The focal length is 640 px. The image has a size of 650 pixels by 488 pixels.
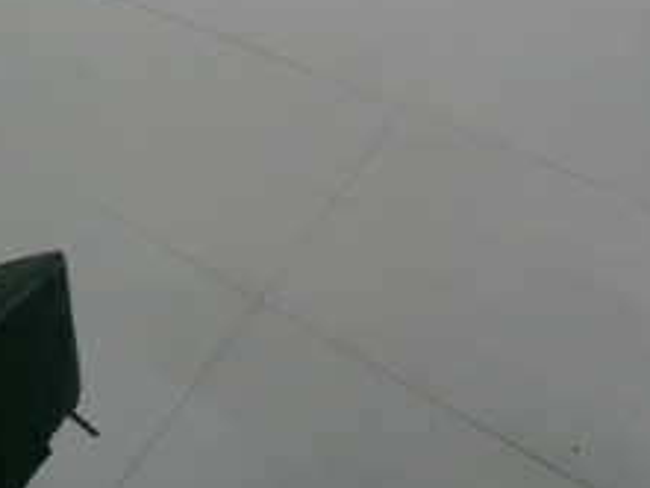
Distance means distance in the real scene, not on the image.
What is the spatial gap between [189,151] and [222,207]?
1.20 inches

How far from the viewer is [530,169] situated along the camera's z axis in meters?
0.223

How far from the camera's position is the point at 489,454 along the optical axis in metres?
0.176

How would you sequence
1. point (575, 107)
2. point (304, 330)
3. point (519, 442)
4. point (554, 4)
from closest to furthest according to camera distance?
point (519, 442)
point (304, 330)
point (575, 107)
point (554, 4)

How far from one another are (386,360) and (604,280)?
73 millimetres

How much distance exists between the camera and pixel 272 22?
0.904ft

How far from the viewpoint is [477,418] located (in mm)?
181

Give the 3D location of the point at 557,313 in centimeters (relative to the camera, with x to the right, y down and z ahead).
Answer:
(7.1, 2.1, 19.5)

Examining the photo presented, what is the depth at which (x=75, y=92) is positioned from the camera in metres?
0.265

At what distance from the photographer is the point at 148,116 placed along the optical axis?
0.832ft

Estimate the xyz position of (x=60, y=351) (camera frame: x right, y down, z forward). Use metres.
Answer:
(-0.037, 0.015, 0.088)

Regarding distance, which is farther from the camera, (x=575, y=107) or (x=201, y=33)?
(x=201, y=33)

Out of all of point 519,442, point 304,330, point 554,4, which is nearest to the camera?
point 519,442

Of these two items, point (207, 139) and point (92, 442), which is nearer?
point (92, 442)

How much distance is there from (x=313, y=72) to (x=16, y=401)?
204 millimetres

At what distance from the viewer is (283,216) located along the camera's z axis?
0.732 feet

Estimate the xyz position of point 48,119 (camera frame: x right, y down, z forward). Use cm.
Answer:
(-11.2, -5.1, 25.9)

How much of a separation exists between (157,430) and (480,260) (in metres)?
0.113

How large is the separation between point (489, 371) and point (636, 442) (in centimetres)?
4.2

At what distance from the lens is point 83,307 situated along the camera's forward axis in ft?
0.697

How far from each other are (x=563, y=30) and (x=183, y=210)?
0.166 metres

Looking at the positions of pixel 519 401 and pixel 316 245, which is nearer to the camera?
pixel 519 401

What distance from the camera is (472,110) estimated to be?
0.239 m
